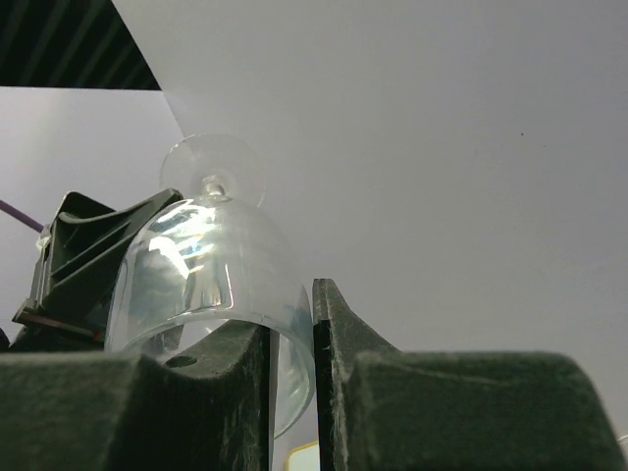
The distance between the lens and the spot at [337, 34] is 23.2 inches.
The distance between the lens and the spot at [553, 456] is 1.2 inches.
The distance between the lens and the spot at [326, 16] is 23.1 inches.
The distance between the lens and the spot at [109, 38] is 64.6 inches.
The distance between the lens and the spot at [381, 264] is 25.9 inches.
